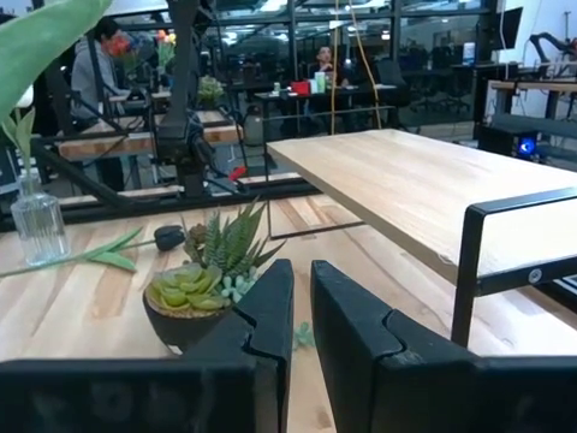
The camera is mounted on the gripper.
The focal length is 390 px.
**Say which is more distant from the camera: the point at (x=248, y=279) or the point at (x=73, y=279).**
point at (x=73, y=279)

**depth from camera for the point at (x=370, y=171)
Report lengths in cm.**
37.3

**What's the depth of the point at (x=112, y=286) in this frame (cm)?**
48.2

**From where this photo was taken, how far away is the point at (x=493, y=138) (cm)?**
332.5

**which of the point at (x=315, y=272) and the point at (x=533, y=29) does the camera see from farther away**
point at (x=533, y=29)

